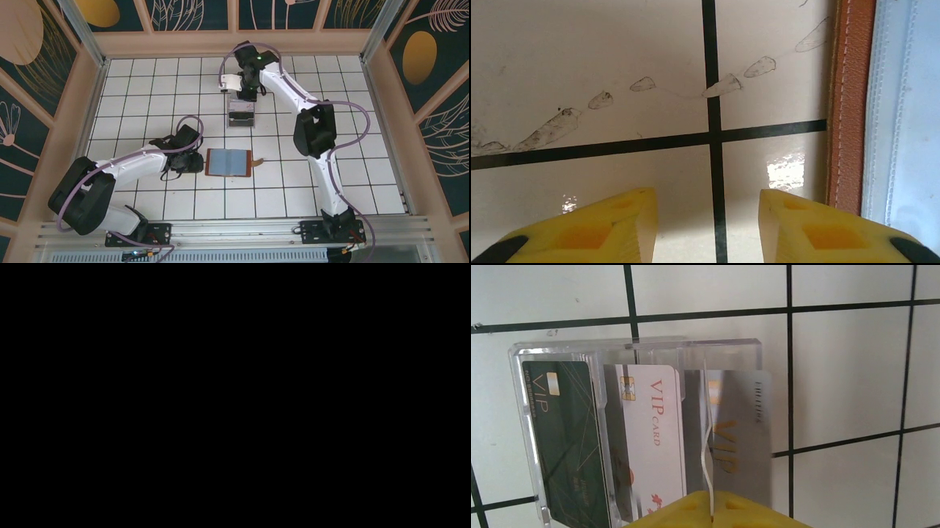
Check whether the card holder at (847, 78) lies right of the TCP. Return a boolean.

true

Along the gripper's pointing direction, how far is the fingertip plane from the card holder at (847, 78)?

Roughly 0.022 m ahead of the tips.

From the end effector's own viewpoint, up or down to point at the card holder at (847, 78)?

Up, as the camera sees it.

